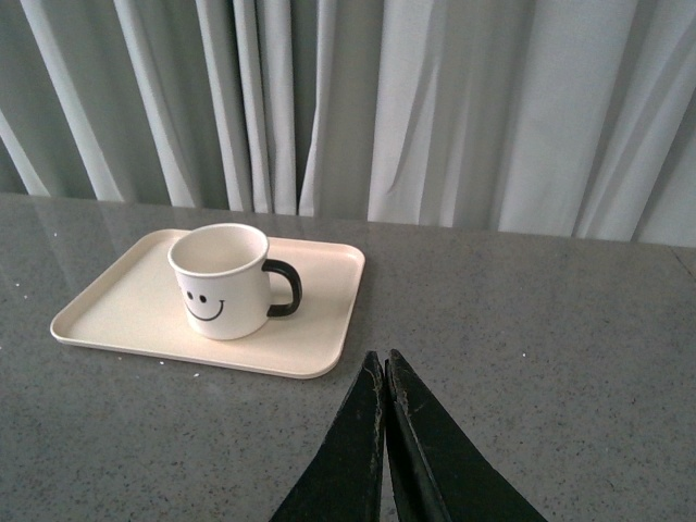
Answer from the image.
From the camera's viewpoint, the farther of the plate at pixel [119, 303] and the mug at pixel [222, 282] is the plate.
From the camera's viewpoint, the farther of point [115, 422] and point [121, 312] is point [121, 312].
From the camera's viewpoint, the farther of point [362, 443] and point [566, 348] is point [566, 348].
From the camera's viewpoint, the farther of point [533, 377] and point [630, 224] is point [630, 224].
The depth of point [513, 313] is forty-eight centimetres.
